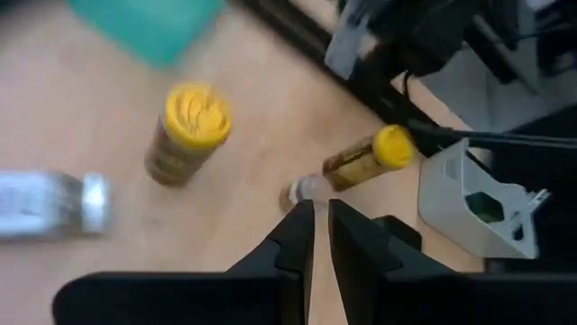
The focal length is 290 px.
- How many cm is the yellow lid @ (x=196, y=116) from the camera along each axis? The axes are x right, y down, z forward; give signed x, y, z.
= (-6.7, -3.5, 20.9)
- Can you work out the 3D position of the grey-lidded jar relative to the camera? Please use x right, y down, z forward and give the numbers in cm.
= (-16.4, 2.9, 20.1)
